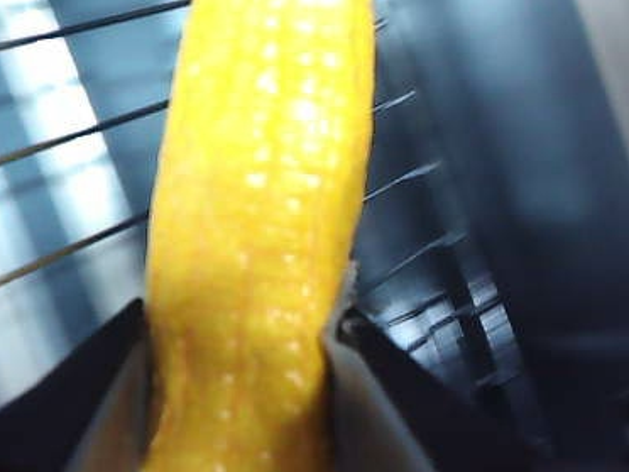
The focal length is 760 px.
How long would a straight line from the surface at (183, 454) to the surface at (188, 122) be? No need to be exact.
~5 centimetres

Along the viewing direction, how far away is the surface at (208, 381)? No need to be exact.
~11 centimetres

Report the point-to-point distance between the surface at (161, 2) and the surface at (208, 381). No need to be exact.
~18 centimetres

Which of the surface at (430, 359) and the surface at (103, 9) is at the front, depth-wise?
The surface at (103, 9)

